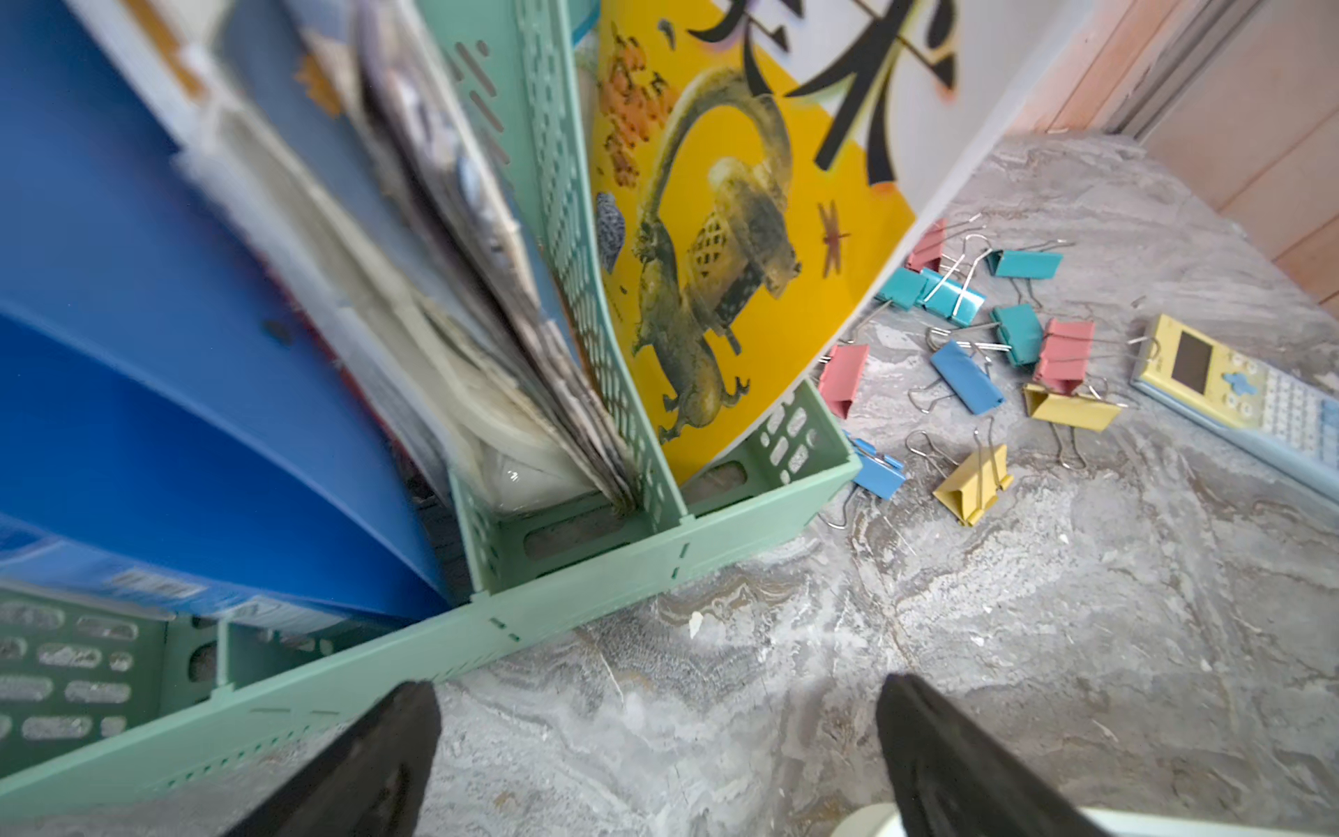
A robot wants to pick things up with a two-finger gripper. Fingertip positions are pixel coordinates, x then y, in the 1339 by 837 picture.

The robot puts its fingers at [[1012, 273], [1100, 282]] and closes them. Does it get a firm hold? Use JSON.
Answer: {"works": false, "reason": "finger_hits_object"}

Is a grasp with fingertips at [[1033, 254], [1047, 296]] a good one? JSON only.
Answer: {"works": true}

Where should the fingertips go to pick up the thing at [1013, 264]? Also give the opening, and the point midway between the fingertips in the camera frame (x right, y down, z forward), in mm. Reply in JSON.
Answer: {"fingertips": [[969, 259], [1070, 278]], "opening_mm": 85, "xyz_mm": [303, -126, 392]}

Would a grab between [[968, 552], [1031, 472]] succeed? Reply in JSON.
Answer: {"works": false, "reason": "slips"}

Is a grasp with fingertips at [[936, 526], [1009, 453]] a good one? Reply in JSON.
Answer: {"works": true}

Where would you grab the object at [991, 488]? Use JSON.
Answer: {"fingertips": [[932, 517], [1011, 456]]}

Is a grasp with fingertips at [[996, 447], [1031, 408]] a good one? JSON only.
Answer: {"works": false, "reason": "misses"}

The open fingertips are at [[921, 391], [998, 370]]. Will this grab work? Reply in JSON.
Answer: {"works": true}

